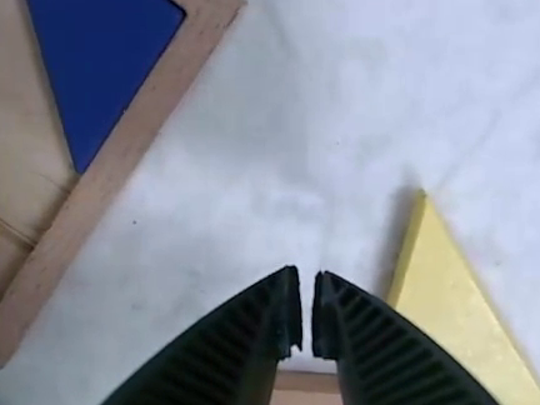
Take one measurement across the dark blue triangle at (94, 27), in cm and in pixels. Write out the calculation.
True size ≈ 3.3 cm
Edges: (39, 43), (175, 5)
Size in pixels = √((175 - 39)² + (43 - 5)²) = 141 px
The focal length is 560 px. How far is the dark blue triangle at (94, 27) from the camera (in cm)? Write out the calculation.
Depth = focal length × true size / size in pixels = 560 × 3.3 / 141 = 13.1 cm
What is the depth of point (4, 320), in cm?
15.2
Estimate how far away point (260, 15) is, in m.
0.134
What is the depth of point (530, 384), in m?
0.156
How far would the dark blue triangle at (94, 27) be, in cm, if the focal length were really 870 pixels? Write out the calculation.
Depth = focal length × true size / size in pixels = 870 × 3.3 / 141 = 20.4 cm
